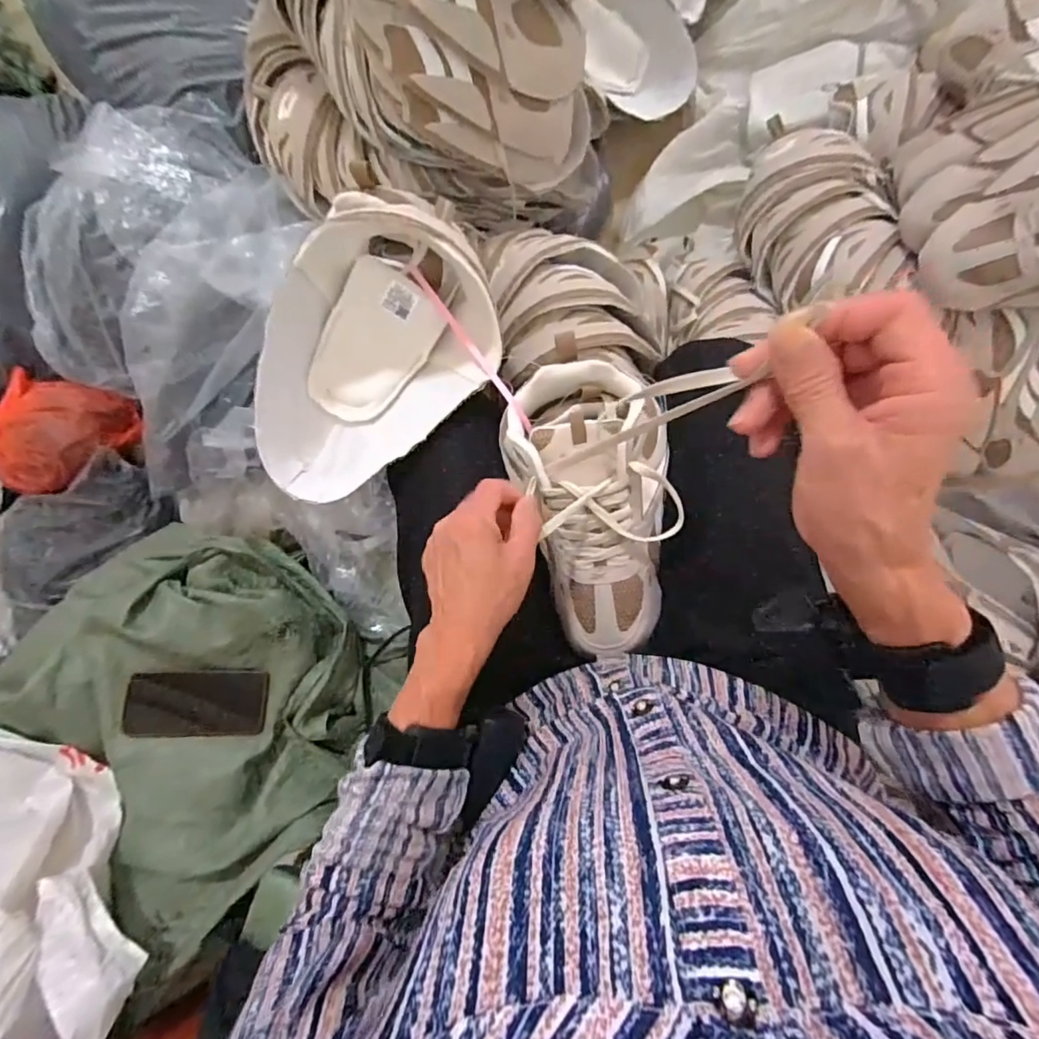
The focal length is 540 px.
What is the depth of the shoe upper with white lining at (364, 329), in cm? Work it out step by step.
Opposite edges: (350, 190), (350, 494)
True size: about 24.6 cm
Apparent size = 494 - 190 = 304 px
Depth = focal length * true size / apparent size = 540 * 24.6 / 304 = 43.7 cm
